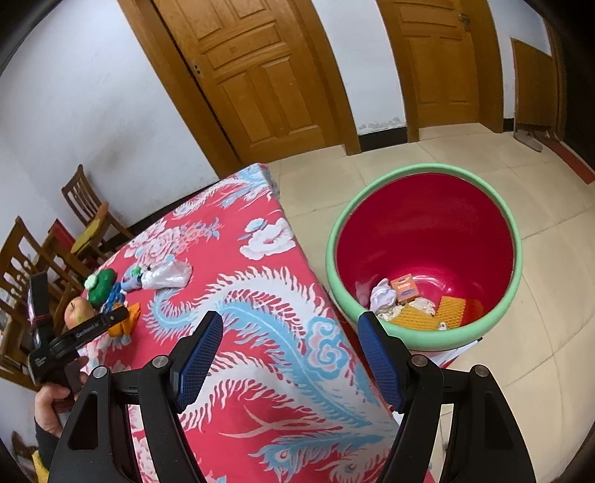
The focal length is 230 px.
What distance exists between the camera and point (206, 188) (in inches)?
61.14

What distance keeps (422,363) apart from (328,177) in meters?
1.346

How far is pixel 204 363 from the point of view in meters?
0.082

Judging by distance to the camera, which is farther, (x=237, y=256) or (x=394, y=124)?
(x=394, y=124)

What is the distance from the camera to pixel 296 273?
21.8cm

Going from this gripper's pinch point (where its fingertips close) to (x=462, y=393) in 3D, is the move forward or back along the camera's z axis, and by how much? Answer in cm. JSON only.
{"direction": "back", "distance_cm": 7.5}

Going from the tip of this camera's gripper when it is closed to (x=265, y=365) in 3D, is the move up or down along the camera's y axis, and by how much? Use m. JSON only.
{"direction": "down", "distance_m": 0.053}

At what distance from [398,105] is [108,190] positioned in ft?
7.465

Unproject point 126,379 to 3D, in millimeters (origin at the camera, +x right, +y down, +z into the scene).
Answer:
(-61, 46, 58)

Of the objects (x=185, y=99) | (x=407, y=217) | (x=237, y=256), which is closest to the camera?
(x=237, y=256)

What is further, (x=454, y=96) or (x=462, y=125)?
(x=462, y=125)

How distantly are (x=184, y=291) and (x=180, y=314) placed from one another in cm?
3.5

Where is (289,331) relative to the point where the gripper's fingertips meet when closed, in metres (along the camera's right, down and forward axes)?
(-0.003, 0.027, 0.053)

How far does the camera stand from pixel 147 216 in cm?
170.5

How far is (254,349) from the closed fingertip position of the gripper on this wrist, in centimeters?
7.7

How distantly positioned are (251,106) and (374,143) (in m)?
0.877

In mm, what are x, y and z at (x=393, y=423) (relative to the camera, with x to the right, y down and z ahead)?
(70, 117, 115)

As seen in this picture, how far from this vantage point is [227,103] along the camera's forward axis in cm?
132.4

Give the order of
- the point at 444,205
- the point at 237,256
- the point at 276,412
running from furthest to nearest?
the point at 444,205
the point at 237,256
the point at 276,412

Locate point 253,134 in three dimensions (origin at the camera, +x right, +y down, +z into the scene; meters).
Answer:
(-0.286, -0.883, 1.518)

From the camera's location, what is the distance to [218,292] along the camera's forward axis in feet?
0.791

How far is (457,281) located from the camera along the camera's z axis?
1.200 feet

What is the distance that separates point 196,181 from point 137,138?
57.9cm

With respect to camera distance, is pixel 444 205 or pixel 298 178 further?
pixel 298 178

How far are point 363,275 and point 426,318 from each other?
138mm

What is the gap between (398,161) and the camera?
3.932ft

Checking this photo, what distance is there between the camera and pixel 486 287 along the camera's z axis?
0.831 ft
